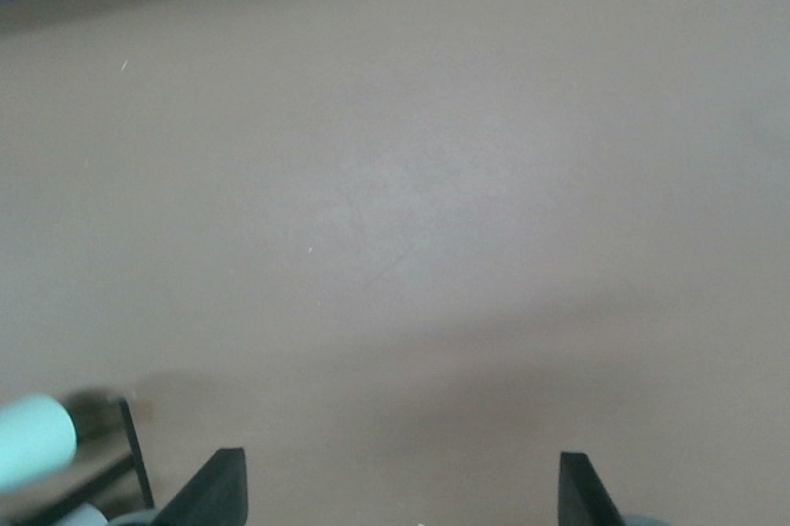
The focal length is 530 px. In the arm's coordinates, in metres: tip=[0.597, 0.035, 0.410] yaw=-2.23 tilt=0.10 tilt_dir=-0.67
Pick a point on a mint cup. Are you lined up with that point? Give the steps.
Mint cup: pixel (29, 438)
Spot straight below the gripper: (429, 319)
Offset right in the image ≈ -0.338 m
Offset up in the image ≈ -0.082 m
Image right, in the arm's axes = (cos(yaw), sin(yaw)) = (cos(-2.23), sin(-2.23)) = (-0.612, -0.790)
Image up, in the arm's axes = (-sin(yaw), cos(yaw)) = (0.790, -0.612)
Move = offset right * image right + offset up * image up = -0.338 * (-0.612, -0.790) + (-0.082) * (0.790, -0.612) = (0.142, 0.317) m
New position = tip + move = (0.597, 0.035) + (0.142, 0.317) = (0.739, 0.352) m
Distance to move = sqrt(0.142^2 + 0.317^2) = 0.347 m
Lined up (within 0.02 m)? 0.347 >= 0.02, so no
